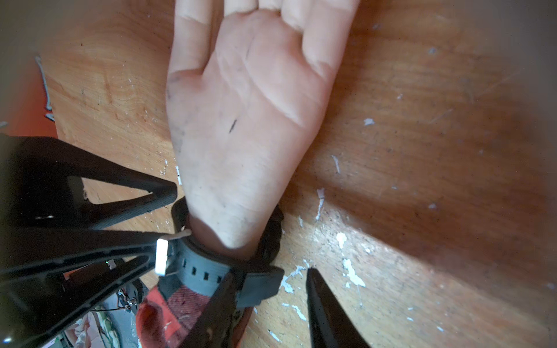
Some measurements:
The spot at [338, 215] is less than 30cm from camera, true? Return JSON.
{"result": true}

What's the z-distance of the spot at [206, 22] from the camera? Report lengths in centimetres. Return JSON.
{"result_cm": 10.1}

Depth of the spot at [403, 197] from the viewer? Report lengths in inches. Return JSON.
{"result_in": 3.8}

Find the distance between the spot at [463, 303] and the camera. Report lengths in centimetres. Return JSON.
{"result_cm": 9.2}

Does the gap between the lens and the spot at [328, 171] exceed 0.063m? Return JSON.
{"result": true}

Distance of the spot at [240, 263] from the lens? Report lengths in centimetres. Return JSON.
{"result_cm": 10.7}

